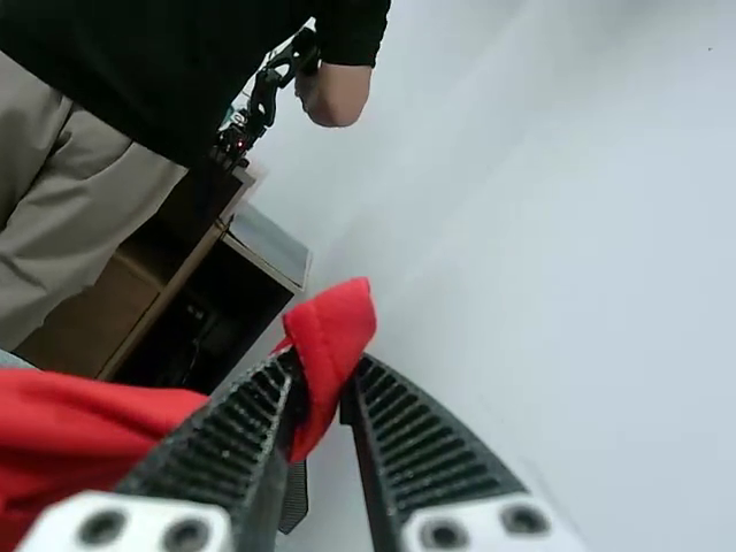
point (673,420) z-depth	53.1 centimetres
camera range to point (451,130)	134.5 centimetres
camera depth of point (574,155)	91.2 centimetres
